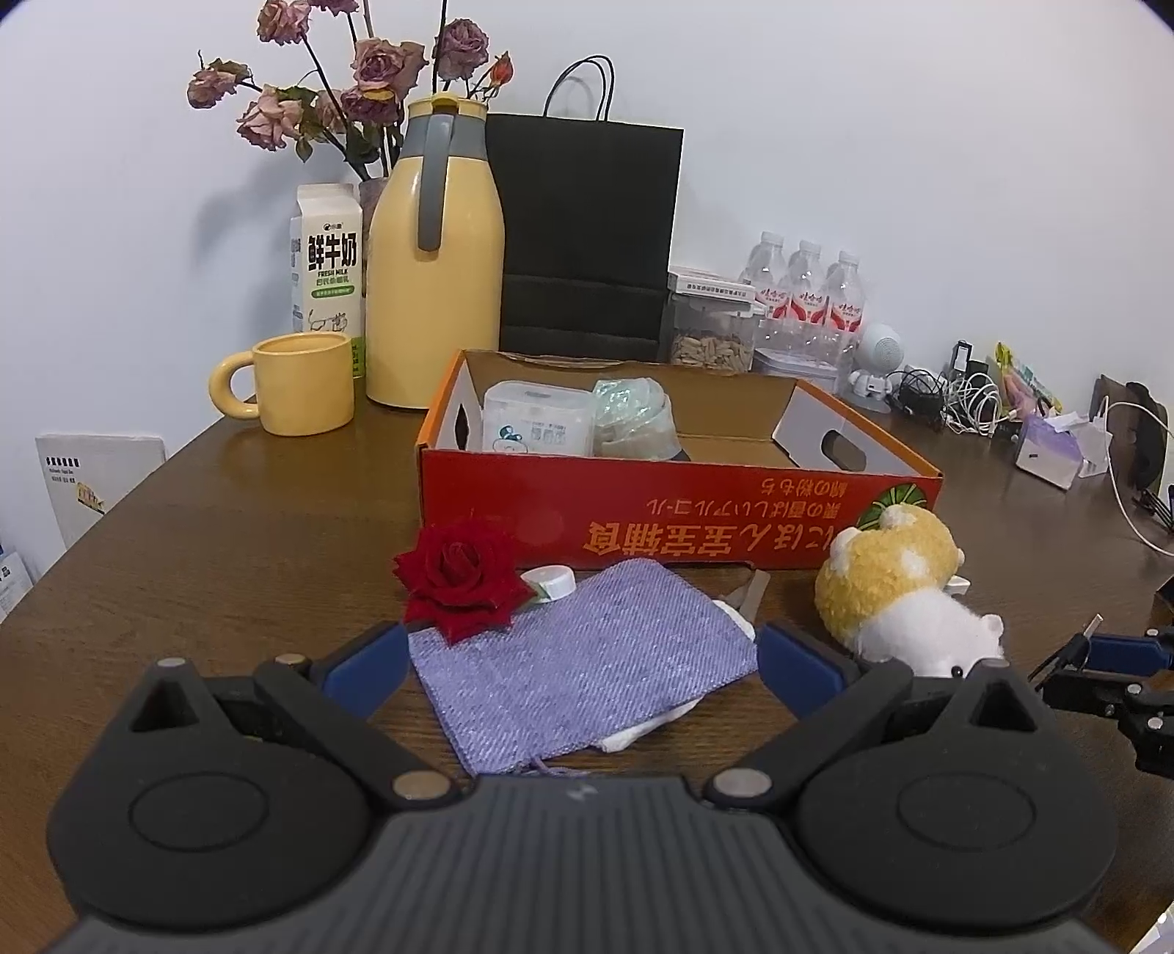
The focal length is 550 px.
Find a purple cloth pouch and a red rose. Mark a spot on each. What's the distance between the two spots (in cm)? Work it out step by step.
Purple cloth pouch: pixel (602, 682), depth ≈ 21.1 cm
Red rose: pixel (459, 580), depth ≈ 22.2 cm
Gap across the image ≈ 7.2 cm
Depth gap = 22.2 - 21.1 = 1.1 cm
Total distance = √(gap across the image² + depth gap²) = √(7.2² + 1.1²) = 7.3 cm
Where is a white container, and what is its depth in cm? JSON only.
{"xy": [540, 429], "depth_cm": 30.2}
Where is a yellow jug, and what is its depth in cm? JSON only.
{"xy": [434, 279], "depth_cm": 45.8}
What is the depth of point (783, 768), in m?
0.061
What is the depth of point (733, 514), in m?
0.294
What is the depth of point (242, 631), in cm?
22.3
